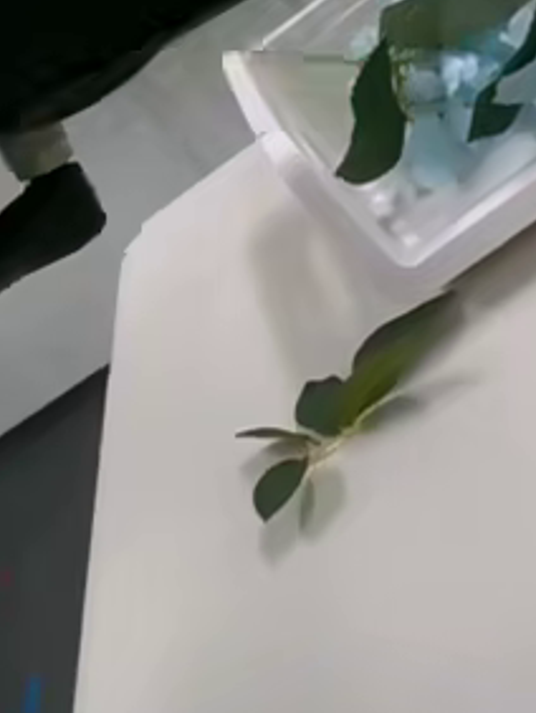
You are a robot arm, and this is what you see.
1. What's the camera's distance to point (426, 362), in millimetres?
503
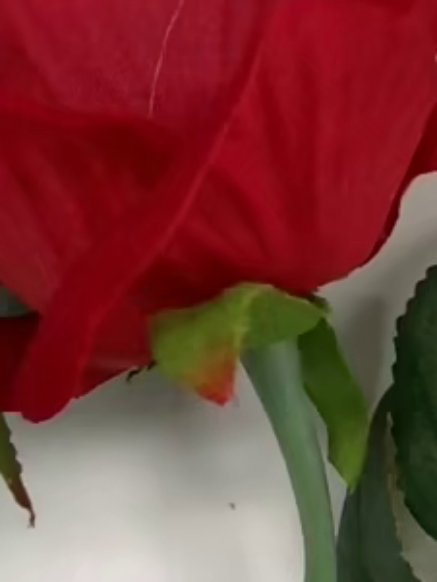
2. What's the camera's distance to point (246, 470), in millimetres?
135
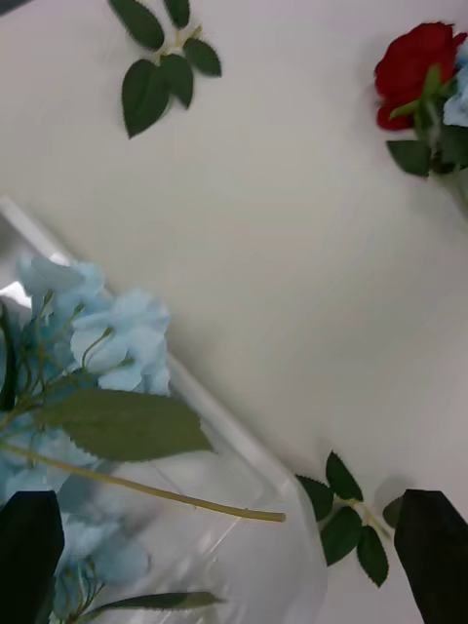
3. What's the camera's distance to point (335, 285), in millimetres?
372
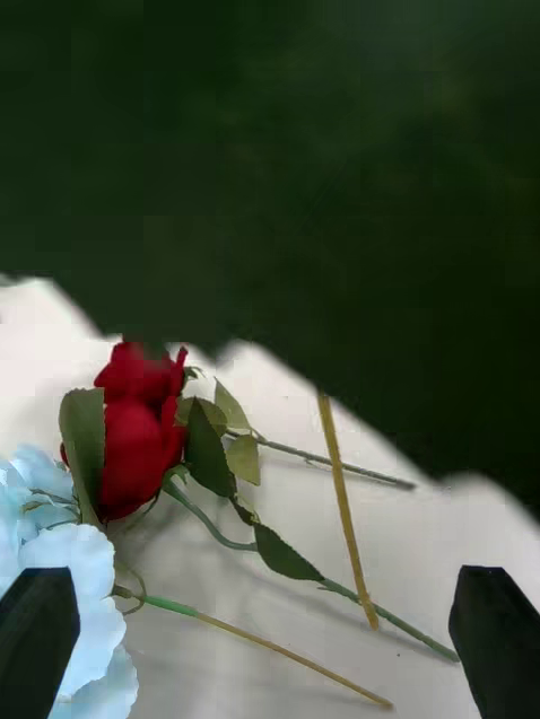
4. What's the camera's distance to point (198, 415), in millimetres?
306
